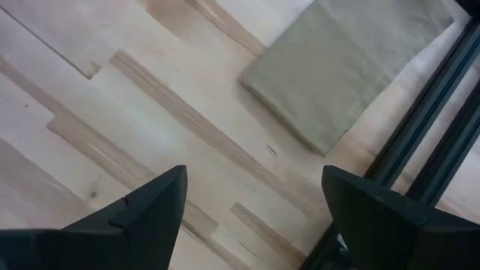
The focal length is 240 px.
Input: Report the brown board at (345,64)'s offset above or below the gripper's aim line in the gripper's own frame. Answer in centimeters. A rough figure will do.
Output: The gripper should go 4 centimeters up.
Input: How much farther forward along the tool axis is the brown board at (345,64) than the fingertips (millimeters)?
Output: That'd be 181 millimeters.
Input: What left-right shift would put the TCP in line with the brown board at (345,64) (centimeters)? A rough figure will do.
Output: From here, 11 centimeters right.
